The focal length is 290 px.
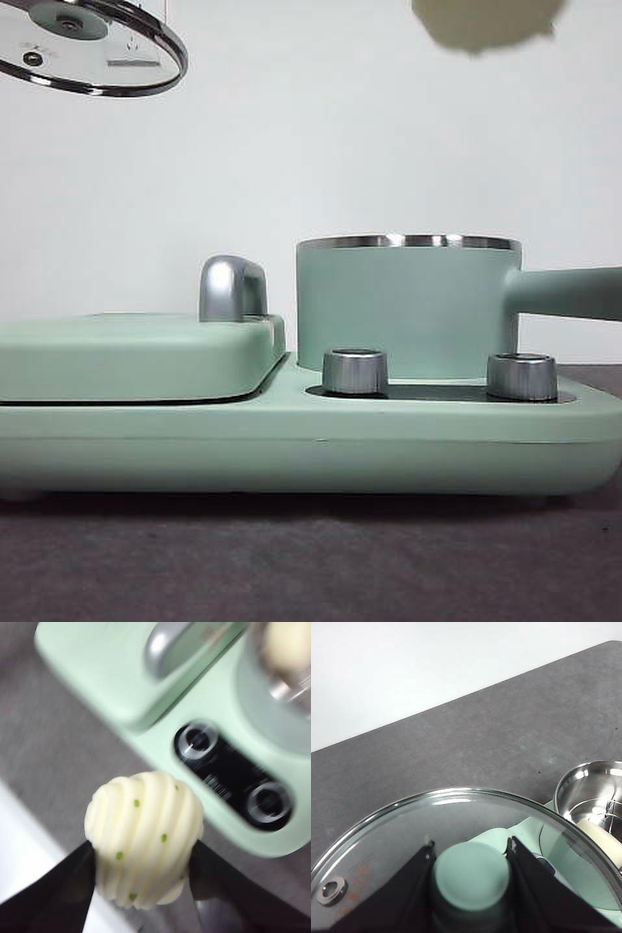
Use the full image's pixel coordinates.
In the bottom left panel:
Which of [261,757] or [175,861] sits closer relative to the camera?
[175,861]

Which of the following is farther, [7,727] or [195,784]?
[7,727]

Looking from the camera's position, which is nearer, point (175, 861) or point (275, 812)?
point (175, 861)

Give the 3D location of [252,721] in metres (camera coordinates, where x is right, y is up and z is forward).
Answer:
(0.090, 0.052, 0.277)

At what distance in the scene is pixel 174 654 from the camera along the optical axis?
0.275m

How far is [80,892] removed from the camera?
3.77 inches

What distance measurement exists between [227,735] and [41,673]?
0.269 m

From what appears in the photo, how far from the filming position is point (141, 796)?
0.371ft

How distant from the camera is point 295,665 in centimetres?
24.8

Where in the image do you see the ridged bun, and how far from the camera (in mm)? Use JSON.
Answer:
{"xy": [143, 838], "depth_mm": 109}

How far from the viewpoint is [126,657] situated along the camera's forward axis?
0.284m

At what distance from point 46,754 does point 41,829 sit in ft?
0.313

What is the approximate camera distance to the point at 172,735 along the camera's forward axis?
0.985 ft

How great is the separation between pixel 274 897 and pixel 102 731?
0.321 metres

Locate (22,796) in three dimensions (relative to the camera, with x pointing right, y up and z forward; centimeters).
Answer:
(-17.0, -2.4, 36.6)

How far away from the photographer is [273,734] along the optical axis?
0.265 m

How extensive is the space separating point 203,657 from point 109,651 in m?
0.093

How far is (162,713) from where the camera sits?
0.301 meters
